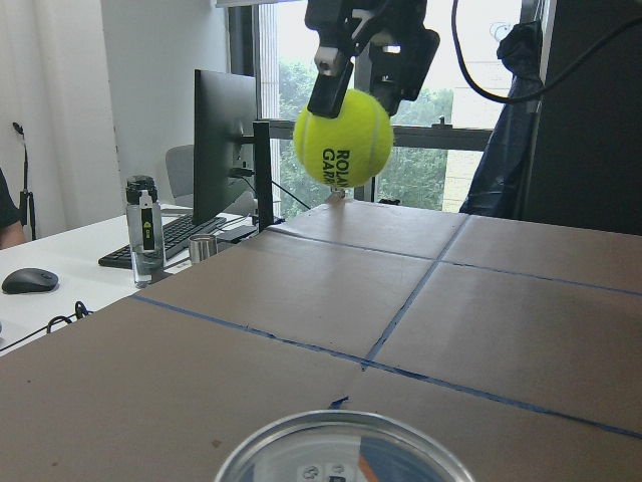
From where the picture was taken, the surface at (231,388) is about 0.518 meters away.
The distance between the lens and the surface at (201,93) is 0.917 meters.
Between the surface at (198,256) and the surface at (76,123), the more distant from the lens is the surface at (76,123).
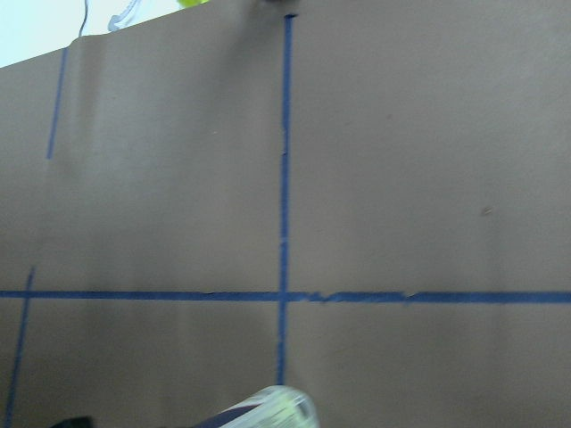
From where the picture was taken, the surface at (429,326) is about 0.382 meters away.
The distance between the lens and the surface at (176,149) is 0.545 meters.
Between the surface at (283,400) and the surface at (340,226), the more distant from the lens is the surface at (340,226).
